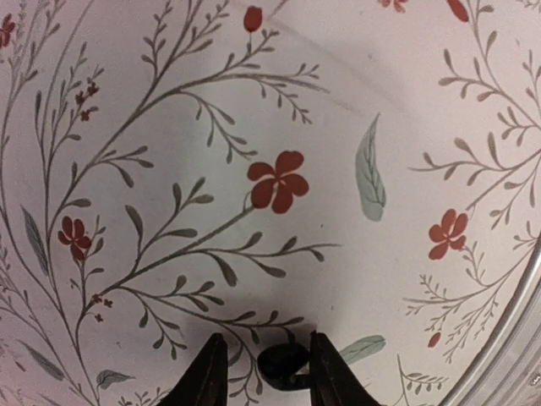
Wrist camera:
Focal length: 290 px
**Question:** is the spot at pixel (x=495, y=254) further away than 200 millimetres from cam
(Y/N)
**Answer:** N.

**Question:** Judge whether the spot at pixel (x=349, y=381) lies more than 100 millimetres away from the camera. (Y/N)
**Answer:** N.

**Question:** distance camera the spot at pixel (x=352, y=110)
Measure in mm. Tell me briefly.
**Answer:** Somewhere near 78 millimetres.

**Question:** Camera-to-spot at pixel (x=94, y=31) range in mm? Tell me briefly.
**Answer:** About 70 millimetres.

